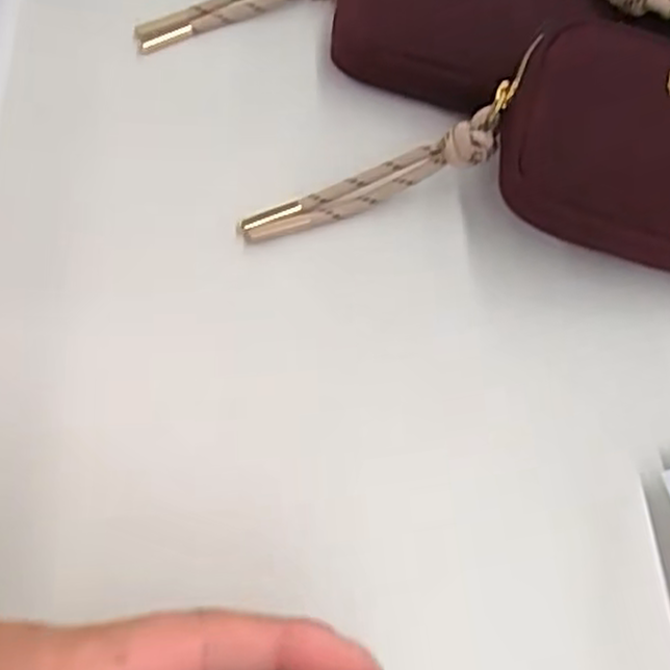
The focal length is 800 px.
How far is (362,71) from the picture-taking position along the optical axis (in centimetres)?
33.2

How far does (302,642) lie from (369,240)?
0.160 meters

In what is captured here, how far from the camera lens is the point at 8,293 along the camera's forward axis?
29.1 centimetres

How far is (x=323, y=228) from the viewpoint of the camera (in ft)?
1.009

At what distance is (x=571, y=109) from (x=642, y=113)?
25 millimetres

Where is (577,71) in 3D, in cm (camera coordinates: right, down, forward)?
(8.8, -9.6, 28.3)

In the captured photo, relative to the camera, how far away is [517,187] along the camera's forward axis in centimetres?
27.3

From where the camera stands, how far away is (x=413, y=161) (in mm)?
301

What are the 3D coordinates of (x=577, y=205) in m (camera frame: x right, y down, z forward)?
(0.084, -0.045, 0.275)

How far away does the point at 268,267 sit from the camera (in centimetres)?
30.6

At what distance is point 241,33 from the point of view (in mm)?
353

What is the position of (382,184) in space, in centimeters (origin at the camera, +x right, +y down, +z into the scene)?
(1.8, -5.8, 30.4)

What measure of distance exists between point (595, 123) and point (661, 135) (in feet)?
0.077

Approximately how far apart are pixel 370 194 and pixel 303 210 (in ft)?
0.088

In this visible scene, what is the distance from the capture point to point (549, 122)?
276mm

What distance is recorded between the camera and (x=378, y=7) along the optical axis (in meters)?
0.335
